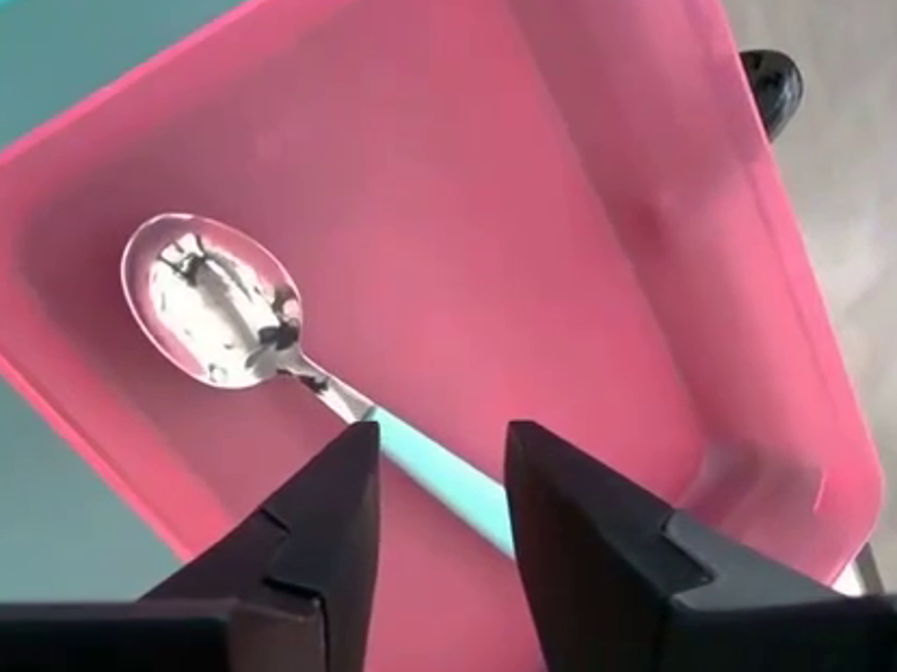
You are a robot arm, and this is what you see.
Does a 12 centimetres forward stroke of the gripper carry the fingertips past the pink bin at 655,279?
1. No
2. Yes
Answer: 1. No
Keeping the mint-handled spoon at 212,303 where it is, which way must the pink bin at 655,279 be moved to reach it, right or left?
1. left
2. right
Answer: 1. left
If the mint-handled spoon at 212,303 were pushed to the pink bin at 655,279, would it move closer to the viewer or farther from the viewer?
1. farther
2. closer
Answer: 1. farther
